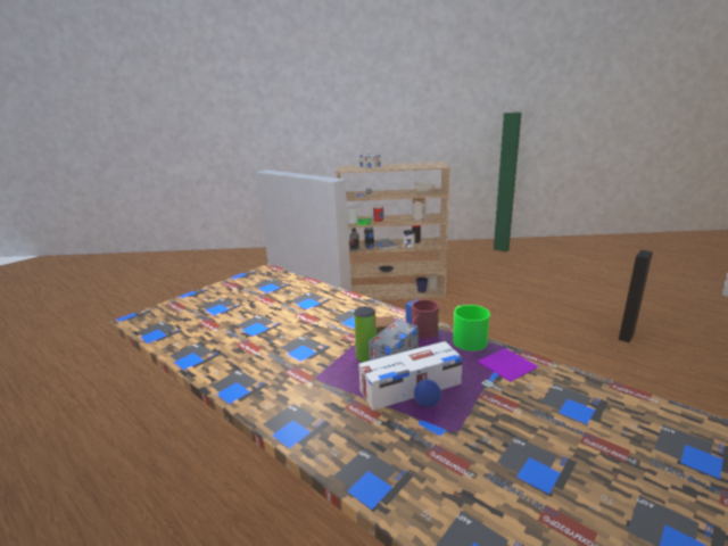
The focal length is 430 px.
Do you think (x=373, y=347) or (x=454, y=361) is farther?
(x=373, y=347)

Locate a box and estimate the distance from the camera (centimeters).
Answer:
[407, 373], 89.5 centimeters

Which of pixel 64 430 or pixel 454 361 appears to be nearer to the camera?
pixel 454 361

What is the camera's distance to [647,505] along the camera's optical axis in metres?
0.667

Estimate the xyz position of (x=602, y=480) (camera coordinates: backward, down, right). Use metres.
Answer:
(-0.713, 0.345, 0.396)

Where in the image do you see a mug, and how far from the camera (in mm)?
[425,317], 1125 mm

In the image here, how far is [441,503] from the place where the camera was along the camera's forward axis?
0.686 metres

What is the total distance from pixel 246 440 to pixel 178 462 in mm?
264

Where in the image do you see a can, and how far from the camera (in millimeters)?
[364,331], 1016 millimeters

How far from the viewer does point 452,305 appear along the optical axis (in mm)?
2825

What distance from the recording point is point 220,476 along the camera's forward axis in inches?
63.47

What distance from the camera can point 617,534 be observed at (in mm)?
627

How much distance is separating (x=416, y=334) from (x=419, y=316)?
67mm

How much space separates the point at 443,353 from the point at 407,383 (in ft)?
0.366

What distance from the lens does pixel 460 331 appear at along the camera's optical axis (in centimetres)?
108.1

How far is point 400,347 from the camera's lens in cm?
101.3

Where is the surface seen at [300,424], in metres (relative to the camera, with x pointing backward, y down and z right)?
(-0.865, 0.306, -0.127)

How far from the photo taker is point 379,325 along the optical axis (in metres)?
1.115

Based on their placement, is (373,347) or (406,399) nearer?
(406,399)

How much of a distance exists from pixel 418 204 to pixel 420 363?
1.952 m

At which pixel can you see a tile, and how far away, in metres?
(507, 364), 1.019 metres
